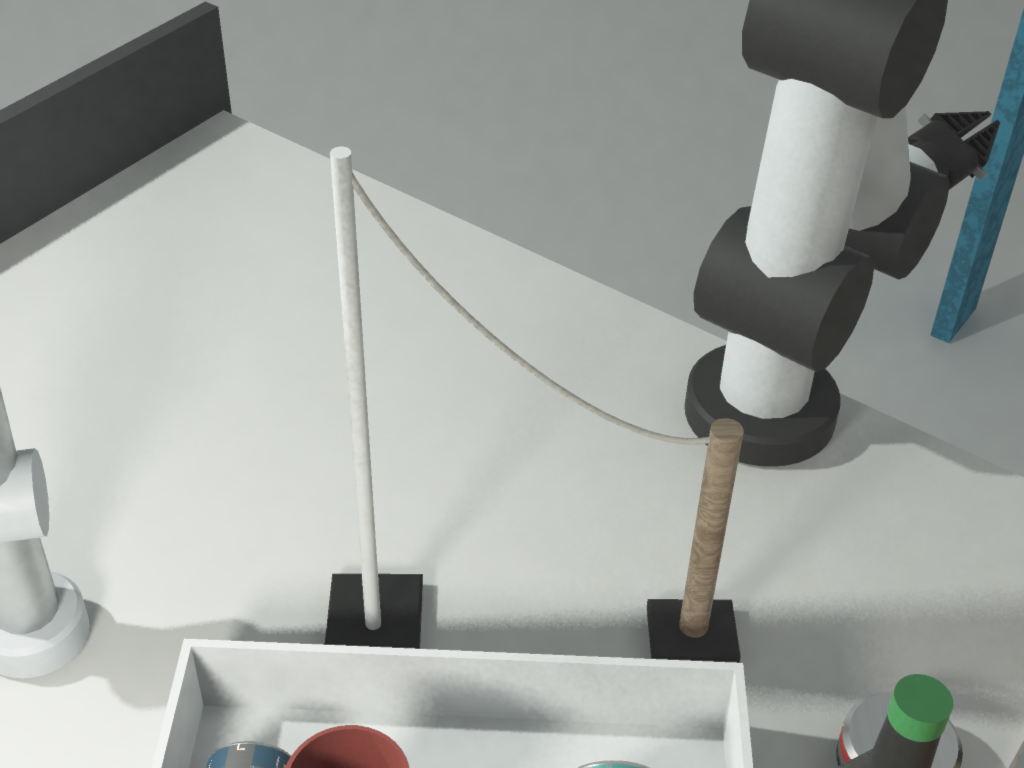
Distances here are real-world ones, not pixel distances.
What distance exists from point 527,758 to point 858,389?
1.690 metres

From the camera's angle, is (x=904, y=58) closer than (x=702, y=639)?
Yes

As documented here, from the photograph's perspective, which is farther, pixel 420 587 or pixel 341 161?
pixel 420 587

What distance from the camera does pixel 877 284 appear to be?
9.298 ft

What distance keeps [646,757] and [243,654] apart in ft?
0.989

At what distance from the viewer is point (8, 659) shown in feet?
3.550

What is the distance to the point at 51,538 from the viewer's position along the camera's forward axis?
1205 mm

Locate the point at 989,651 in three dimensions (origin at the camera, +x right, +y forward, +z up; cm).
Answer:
(37.5, 114.0, -21.0)

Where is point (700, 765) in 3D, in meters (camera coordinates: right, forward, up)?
(0.137, 1.055, -0.277)

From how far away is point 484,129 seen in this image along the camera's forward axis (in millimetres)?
3209

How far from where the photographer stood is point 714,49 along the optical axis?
3.488 m

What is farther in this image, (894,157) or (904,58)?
(894,157)

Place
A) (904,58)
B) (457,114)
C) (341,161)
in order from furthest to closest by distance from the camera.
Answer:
1. (457,114)
2. (904,58)
3. (341,161)

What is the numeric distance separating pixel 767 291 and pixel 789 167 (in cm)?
11.1

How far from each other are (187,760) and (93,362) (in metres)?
0.465

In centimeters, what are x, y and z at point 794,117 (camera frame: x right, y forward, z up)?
(21.4, 109.9, 20.2)

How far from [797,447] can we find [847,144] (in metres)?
0.290

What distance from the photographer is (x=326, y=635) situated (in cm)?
112.1

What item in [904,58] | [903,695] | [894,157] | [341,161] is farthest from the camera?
[894,157]

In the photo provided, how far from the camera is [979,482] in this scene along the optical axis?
50.21 inches

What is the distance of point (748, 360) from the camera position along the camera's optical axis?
124.5 cm

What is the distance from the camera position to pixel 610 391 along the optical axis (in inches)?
53.21

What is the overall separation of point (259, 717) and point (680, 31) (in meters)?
2.774
